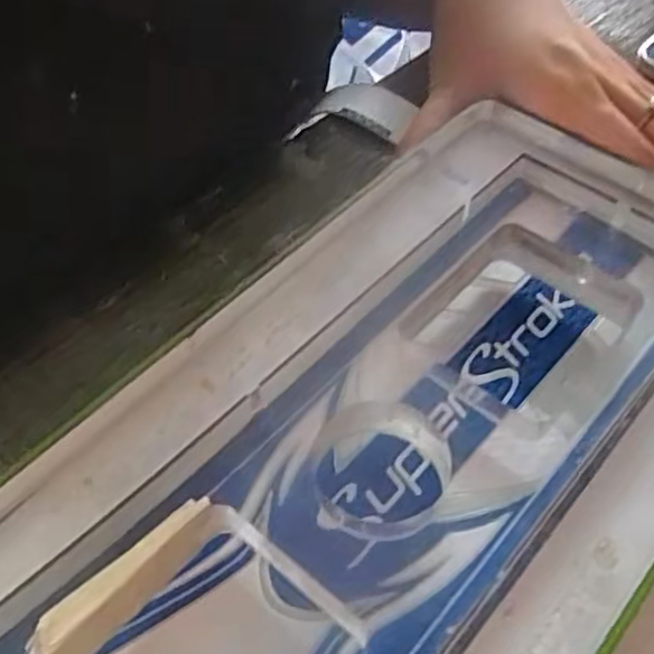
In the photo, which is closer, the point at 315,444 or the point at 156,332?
the point at 315,444

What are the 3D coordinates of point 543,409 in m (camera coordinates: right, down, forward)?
(0.064, 0.026, 0.210)

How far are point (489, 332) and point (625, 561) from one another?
0.292 ft

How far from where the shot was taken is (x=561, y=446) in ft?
0.648

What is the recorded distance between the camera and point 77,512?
7.17 inches

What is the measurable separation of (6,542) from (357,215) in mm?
149

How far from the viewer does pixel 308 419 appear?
0.205 m

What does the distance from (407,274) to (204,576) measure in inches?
4.46

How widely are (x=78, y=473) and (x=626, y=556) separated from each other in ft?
0.464

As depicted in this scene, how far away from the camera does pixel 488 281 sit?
247 millimetres

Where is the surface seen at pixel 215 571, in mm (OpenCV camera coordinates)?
(-29, 65, 183)

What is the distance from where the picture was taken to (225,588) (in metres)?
0.181

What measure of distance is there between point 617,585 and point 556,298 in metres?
0.106

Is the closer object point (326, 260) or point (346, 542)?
point (346, 542)

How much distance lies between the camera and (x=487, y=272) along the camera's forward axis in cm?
24.9

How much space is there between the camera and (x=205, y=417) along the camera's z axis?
0.201 metres

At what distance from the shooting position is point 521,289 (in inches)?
9.69

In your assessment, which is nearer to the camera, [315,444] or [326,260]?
[315,444]

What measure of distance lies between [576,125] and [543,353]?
0.290 feet

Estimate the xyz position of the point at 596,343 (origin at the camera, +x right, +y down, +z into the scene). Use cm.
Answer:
(8.6, 0.7, 22.8)

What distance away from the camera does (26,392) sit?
0.223m
